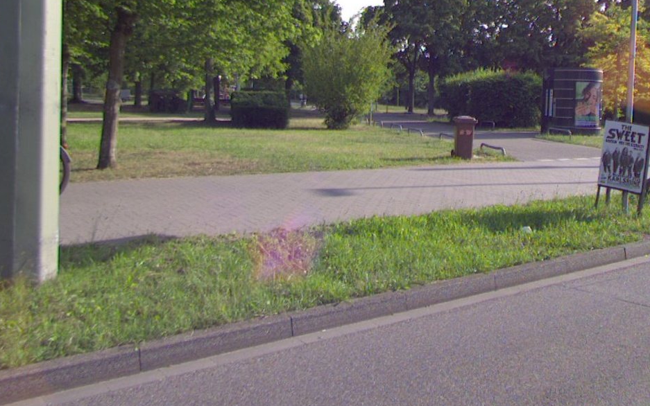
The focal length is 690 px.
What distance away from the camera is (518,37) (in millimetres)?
46185

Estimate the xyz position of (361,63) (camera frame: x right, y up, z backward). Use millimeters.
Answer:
(1537, 5586, -28350)

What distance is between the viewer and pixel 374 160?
13.4 m

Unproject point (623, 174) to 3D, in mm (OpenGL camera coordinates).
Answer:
(3910, 337, -8687)

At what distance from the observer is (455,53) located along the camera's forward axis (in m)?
45.5

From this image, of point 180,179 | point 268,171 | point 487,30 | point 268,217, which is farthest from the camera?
point 487,30

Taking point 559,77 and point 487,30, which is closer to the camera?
point 559,77

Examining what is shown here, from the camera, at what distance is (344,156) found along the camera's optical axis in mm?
13993

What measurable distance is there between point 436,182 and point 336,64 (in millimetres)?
17570

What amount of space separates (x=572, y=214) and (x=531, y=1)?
4382 cm

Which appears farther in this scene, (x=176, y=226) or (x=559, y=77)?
(x=559, y=77)

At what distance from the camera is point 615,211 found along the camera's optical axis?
8.49 m

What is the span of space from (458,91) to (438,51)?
1134 cm

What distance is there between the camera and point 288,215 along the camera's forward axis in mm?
7866

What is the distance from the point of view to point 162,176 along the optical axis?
10.7m

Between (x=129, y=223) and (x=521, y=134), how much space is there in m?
21.0

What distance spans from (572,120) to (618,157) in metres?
18.7

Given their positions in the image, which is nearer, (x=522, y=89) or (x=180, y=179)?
(x=180, y=179)

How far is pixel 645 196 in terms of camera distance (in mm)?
8500

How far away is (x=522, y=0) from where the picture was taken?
48532 mm

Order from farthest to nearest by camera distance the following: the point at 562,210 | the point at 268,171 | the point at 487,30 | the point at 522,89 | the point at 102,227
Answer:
the point at 487,30 > the point at 522,89 > the point at 268,171 > the point at 562,210 > the point at 102,227

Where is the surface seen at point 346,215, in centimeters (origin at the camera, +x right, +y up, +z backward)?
(26, -13, -785)

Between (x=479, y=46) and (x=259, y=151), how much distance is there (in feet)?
118
